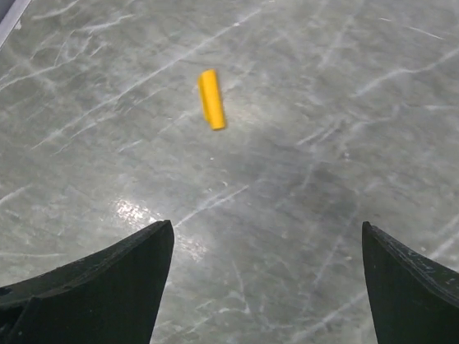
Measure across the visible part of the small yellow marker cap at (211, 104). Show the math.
True size ≈ 4.2 cm
Edge pixels: (206, 71), (216, 129)
Apparent size = √((216 - 206)² + (129 - 71)²) = 59 px
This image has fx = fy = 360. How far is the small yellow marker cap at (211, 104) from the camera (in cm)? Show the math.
Depth = focal length · true size / apparent size = 360 · 4.2 / 59 = 25.6 cm
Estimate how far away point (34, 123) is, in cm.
26.0
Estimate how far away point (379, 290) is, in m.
0.120
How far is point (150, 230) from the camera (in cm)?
13.0
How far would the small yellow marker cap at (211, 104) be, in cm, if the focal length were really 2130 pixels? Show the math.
Depth = focal length · true size / apparent size = 2130 · 4.2 / 59 = 151.6 cm
